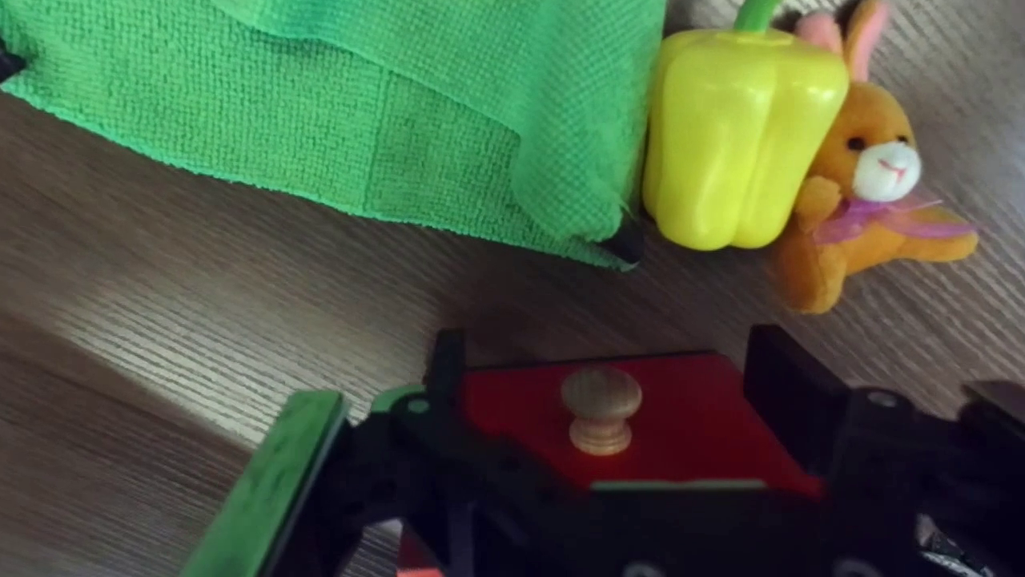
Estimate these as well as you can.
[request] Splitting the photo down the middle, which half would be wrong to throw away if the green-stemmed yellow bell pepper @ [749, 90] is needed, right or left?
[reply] right
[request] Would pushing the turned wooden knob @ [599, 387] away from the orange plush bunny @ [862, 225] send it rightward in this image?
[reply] no
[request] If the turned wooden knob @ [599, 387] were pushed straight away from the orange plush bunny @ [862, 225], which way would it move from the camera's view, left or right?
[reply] left
